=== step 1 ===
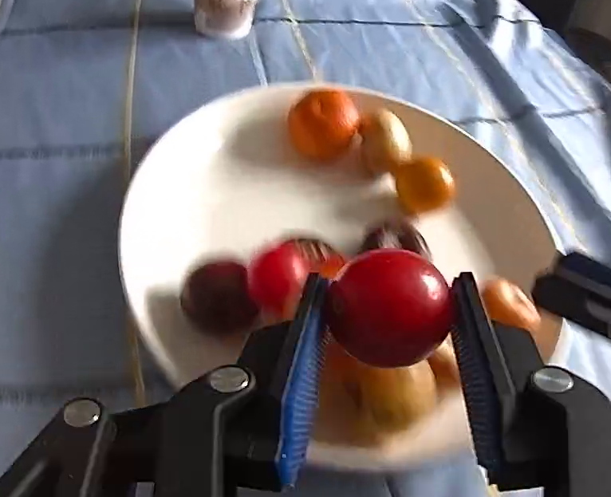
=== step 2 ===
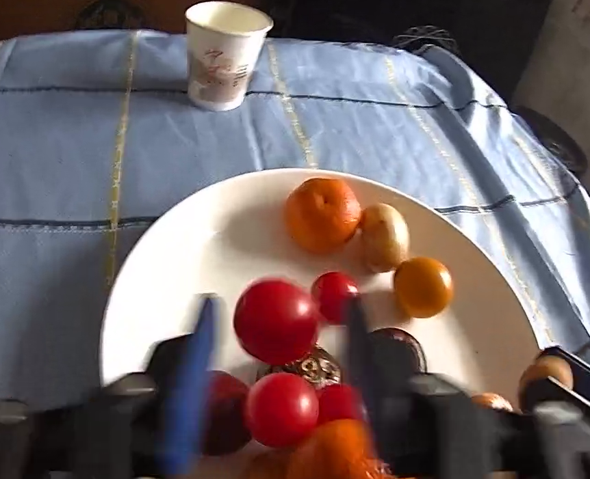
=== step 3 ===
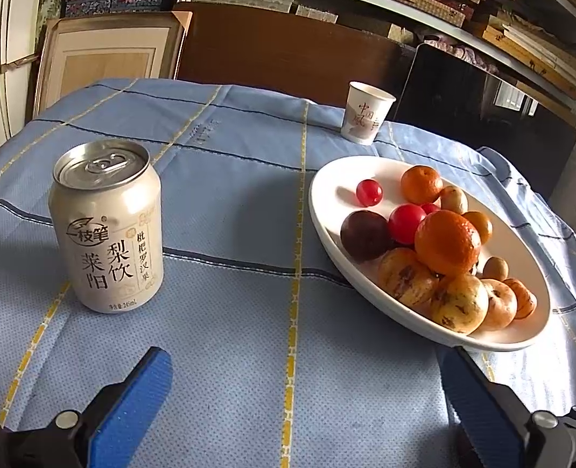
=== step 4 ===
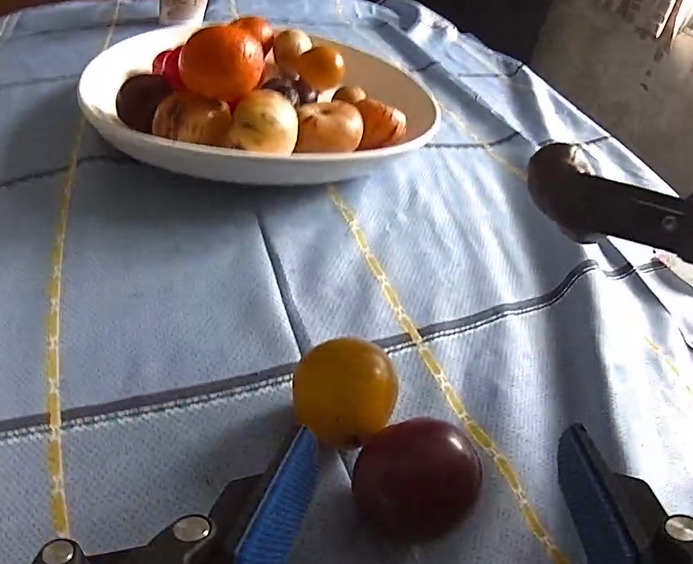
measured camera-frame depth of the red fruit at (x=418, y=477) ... 12.6 centimetres
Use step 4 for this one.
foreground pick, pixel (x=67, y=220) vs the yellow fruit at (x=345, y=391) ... the yellow fruit at (x=345, y=391)
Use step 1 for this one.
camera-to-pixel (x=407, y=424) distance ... 19.5 centimetres
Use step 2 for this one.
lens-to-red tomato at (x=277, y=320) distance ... 18.4 centimetres
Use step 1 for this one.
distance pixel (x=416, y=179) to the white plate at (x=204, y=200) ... 13.0 centimetres
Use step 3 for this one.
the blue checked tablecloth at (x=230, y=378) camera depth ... 17.0 centimetres
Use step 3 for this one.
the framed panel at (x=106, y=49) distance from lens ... 100.2 centimetres
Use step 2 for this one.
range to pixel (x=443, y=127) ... 45.5 centimetres
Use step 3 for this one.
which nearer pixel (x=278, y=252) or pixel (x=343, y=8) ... pixel (x=278, y=252)
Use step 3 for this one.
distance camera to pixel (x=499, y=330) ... 22.0 centimetres
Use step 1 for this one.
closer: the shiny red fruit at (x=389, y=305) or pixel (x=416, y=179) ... the shiny red fruit at (x=389, y=305)
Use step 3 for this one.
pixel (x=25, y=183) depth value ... 24.7 centimetres
